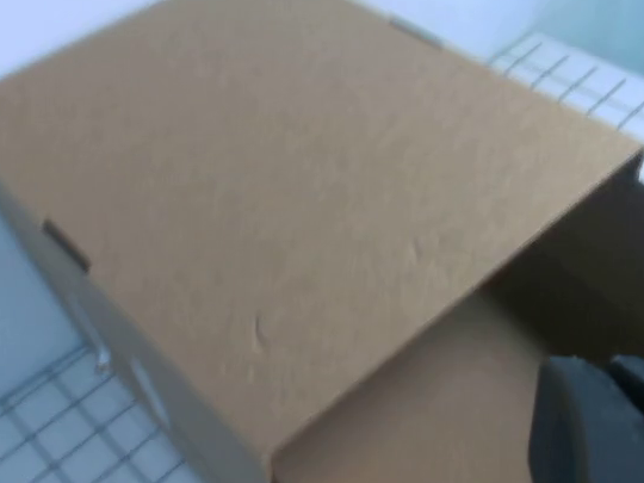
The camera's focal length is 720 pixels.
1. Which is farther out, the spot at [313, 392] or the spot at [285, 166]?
The spot at [285, 166]
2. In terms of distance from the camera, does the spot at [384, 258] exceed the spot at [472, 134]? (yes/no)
No
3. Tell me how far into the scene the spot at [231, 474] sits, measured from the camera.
0.427 m
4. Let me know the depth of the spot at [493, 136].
0.445 m
